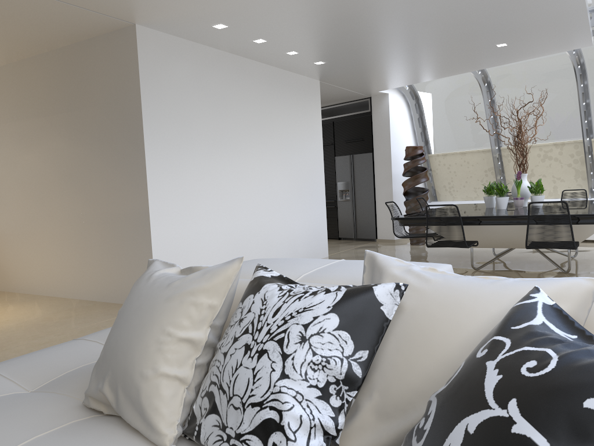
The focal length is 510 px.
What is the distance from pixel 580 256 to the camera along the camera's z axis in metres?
7.21

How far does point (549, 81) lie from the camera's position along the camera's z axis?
8733 millimetres

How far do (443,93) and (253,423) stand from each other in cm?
983

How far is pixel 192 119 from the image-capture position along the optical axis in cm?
588

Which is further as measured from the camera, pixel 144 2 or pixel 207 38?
pixel 207 38

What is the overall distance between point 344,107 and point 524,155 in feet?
17.4

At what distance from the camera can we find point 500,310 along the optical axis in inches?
46.6

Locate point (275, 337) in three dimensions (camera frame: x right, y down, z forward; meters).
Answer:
(-0.05, 0.28, 1.27)

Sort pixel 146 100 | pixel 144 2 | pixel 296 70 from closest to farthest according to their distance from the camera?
pixel 144 2 < pixel 146 100 < pixel 296 70

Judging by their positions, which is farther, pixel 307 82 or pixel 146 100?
pixel 307 82

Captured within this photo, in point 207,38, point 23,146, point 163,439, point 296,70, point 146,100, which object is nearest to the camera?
point 163,439

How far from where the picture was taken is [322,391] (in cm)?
120

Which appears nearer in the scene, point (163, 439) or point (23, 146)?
point (163, 439)

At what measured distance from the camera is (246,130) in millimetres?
6728

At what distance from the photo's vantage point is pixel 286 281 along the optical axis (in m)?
1.55

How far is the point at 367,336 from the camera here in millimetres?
1234

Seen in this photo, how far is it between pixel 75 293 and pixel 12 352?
82.7 inches

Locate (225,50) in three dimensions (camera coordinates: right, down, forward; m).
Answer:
(-0.88, -2.12, 6.32)

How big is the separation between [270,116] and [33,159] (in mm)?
3073

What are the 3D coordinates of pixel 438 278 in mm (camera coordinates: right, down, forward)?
(361, 142, 1315)

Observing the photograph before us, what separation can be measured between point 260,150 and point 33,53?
2.94m

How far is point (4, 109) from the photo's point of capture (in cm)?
654

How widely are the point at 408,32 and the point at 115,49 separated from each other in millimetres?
3281
